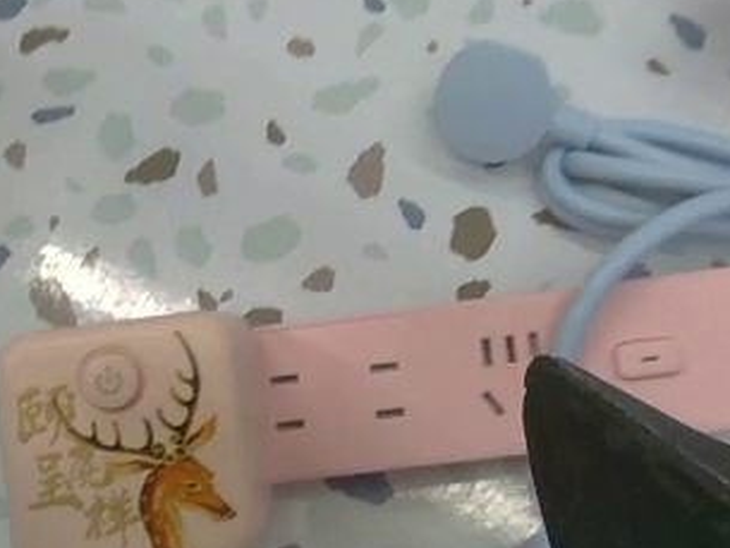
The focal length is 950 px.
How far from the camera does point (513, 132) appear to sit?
0.305 metres

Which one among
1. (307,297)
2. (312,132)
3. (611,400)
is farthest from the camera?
(312,132)

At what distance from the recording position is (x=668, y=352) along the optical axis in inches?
10.45

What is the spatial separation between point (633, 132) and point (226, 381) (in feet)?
0.547

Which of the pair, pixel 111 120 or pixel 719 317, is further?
pixel 111 120

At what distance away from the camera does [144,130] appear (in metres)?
0.329

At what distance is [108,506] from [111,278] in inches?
4.76

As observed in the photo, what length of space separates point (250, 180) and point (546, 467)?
0.198m

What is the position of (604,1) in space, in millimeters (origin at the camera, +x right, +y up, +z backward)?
(83, 96, -341)

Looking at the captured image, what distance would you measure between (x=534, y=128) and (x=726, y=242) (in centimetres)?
7.1

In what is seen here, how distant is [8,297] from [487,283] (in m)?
0.159

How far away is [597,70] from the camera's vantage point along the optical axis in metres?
0.331

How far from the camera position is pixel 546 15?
0.339m

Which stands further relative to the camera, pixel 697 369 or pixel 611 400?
pixel 697 369

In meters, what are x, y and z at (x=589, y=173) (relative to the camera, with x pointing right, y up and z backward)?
(0.069, 0.031, -0.301)

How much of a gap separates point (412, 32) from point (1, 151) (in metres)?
0.154

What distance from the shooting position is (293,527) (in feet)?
0.925

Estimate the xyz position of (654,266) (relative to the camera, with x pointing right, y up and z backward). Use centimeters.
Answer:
(9.0, 0.2, -30.6)

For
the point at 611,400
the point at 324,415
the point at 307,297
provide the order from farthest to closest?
the point at 307,297 > the point at 324,415 > the point at 611,400

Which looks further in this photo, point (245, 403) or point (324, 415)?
point (324, 415)

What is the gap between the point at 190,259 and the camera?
1.023 ft

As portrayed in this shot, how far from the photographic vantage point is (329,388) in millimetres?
264

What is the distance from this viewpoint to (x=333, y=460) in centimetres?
26.3
